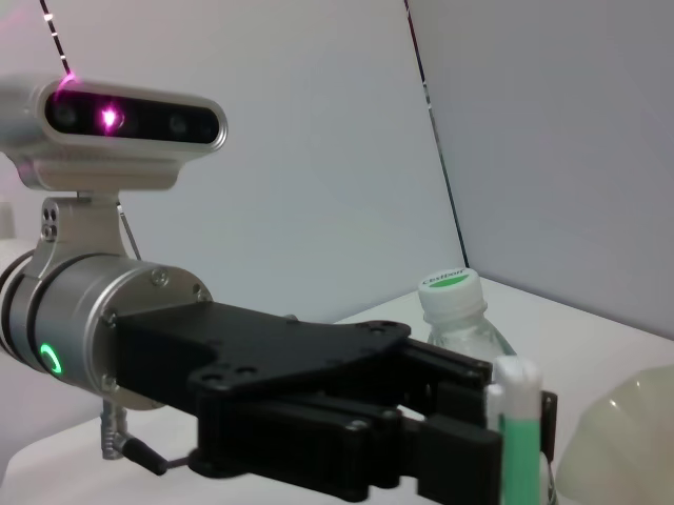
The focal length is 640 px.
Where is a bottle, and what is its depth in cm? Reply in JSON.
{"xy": [450, 294], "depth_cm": 31.5}
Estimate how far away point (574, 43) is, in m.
0.556
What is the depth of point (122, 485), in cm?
58.0
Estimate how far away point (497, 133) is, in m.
0.711
